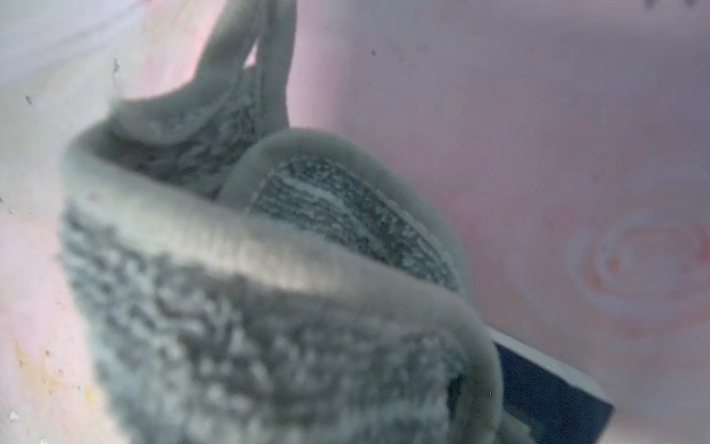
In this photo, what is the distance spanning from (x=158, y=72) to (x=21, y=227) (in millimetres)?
102

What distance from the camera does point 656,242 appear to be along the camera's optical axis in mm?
82

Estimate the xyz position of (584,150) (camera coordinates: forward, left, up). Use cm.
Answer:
(8.2, -5.7, 1.7)

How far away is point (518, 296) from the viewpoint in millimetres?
92

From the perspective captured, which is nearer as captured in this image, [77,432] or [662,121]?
[662,121]

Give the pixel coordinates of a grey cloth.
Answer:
(272, 320)

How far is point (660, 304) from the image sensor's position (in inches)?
3.30

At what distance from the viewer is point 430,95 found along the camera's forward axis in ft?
0.289

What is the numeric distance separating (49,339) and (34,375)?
0.027 meters

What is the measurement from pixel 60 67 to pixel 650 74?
0.190 metres

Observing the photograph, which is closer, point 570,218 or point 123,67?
point 570,218

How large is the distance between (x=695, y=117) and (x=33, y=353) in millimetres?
263

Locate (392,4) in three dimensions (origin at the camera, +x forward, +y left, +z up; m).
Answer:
(0.086, -0.010, 0.055)

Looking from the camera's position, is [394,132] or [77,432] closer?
[394,132]

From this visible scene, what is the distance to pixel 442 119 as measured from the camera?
0.290ft

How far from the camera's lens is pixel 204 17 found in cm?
10.0

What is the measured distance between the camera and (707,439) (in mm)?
87

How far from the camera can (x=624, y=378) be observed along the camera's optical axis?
89 millimetres
